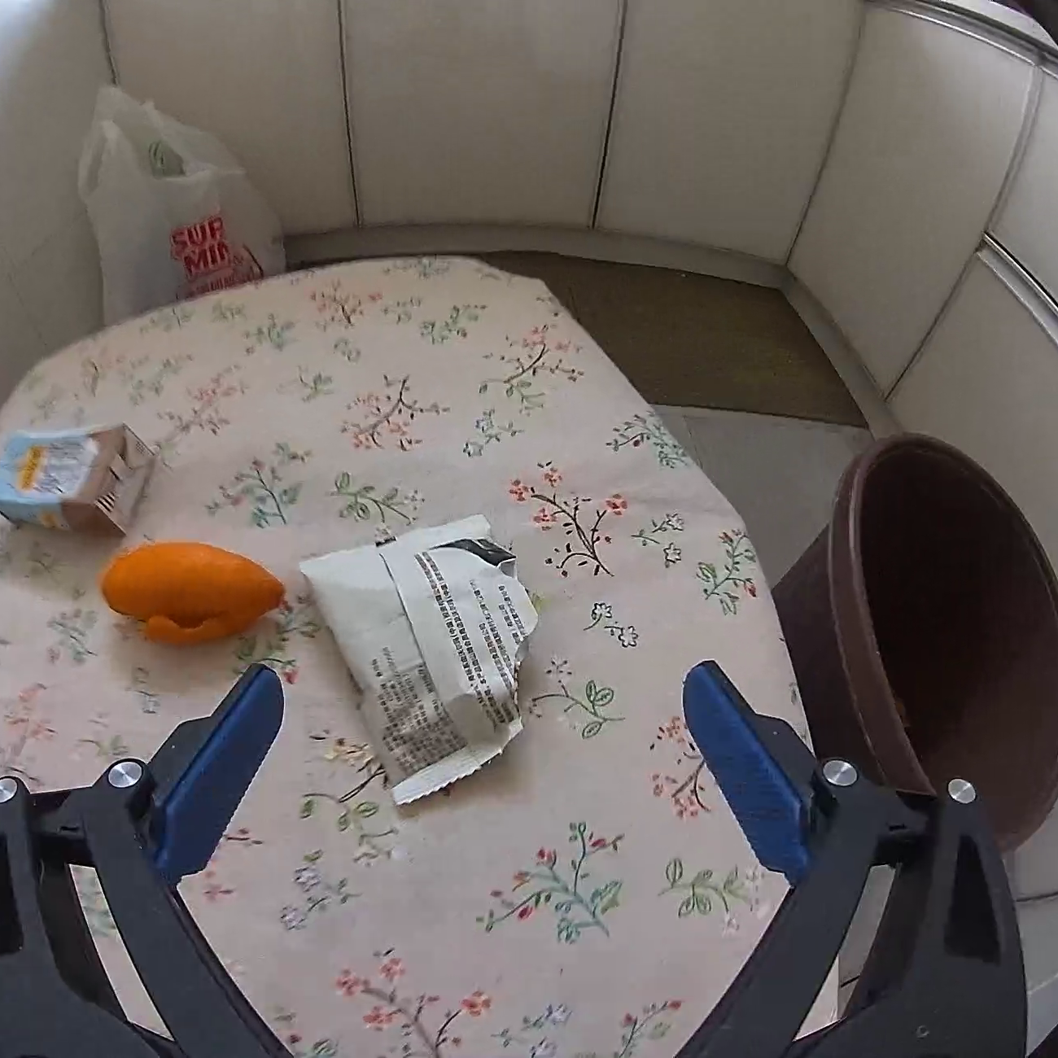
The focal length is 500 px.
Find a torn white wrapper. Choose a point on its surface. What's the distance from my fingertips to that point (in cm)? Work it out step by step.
Where the fingertips would meet: at (490, 670), depth ~ 12.9 cm
Torn white wrapper: at (429, 615), depth ~ 16.9 cm
Forward = object depth - fingertip depth = 16.9 - 12.9 = 4.0 cm
Right of the fingertips ~ -2.0 cm
Down from the fingertips ~ -0.8 cm
Distance = sqrt(forward**2 + right**2 + down**2) = sqrt(4.0**2 + (-2.0)**2 + (-0.8)**2) = 4.5 cm
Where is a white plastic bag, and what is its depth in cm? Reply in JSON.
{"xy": [181, 222], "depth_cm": 50.2}
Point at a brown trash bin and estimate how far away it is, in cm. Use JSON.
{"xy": [894, 618], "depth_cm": 33.0}
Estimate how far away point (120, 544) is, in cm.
21.1
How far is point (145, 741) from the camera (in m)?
0.16
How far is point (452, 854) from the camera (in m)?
0.15
